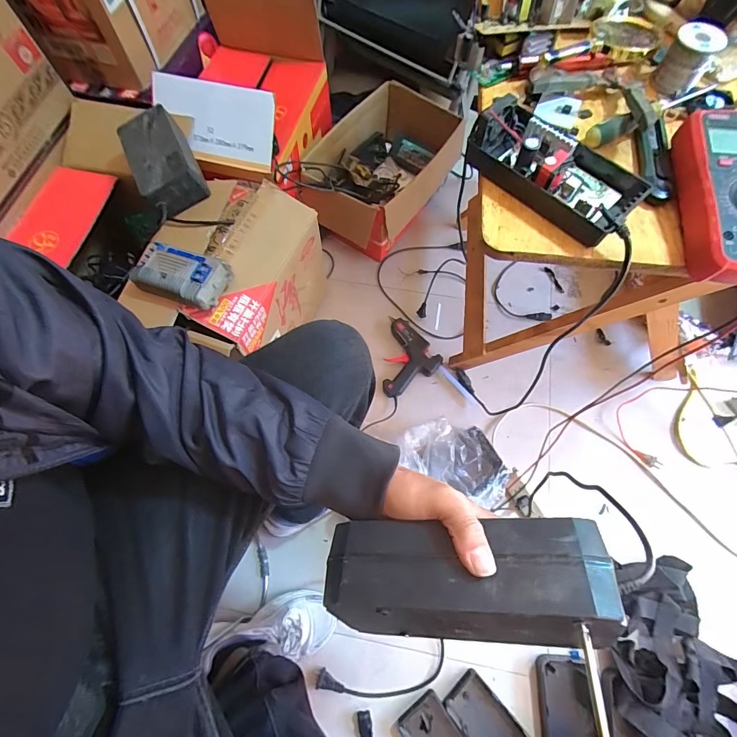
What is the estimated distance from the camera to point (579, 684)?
2.252ft

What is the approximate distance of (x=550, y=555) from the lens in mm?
275

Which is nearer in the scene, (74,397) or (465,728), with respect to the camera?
(74,397)

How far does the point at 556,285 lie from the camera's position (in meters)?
1.017

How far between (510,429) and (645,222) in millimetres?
554

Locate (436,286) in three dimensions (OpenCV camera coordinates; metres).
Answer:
(0.180, -0.216, 1.012)

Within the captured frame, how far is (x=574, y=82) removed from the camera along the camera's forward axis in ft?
1.490

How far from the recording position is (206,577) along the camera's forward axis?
370 millimetres

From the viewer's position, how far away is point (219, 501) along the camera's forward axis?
0.389 m

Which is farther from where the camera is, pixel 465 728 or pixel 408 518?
pixel 465 728

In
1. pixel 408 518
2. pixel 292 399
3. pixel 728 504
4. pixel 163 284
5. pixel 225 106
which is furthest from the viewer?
pixel 728 504

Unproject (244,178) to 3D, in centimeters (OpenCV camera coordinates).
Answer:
(-26.2, -40.3, 80.9)

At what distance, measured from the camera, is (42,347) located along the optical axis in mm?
232

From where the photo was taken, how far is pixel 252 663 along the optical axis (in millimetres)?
547

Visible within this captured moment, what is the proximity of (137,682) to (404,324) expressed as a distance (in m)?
0.778

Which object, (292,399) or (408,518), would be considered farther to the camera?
(292,399)

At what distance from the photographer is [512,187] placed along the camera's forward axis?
415 millimetres

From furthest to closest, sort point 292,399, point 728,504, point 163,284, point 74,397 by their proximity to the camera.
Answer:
point 728,504 → point 163,284 → point 292,399 → point 74,397

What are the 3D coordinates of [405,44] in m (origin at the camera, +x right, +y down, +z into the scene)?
(0.088, -0.769, 0.908)

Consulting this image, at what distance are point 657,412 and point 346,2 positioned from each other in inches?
48.40

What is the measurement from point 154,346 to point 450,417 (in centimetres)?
69.3

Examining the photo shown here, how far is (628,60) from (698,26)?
0.221 feet

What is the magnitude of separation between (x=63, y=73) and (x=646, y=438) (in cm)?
144.6
